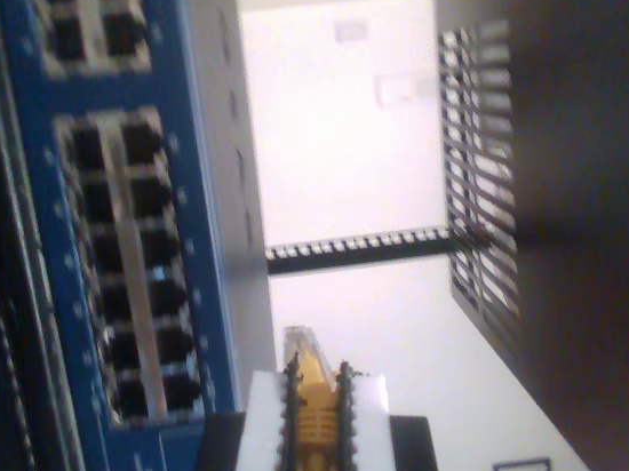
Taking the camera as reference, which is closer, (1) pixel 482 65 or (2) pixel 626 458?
(2) pixel 626 458

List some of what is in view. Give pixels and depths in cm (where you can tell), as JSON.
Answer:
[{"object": "yellow-orange cable", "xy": [317, 412]}, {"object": "blue switch", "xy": [208, 194], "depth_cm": 19.0}]

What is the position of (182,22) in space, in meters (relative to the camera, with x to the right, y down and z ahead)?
(-0.034, -0.054, 0.180)

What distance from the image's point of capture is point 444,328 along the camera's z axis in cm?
286.4

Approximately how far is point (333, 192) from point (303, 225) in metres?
0.15

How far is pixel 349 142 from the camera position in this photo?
7.420 feet

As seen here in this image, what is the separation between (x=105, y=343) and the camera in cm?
19.4

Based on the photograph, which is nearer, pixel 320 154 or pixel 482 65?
pixel 482 65

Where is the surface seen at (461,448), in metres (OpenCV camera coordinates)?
(0.643, 0.934, 3.055)

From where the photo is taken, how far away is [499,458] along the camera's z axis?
3.08 meters

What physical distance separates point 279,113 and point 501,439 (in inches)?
70.21

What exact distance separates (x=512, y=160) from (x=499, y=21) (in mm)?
84

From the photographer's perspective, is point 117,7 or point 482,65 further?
point 482,65

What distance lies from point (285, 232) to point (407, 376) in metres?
0.99

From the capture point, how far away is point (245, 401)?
0.706ft

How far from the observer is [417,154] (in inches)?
89.85

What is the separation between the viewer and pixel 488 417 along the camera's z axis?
9.915 ft

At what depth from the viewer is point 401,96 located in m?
2.28
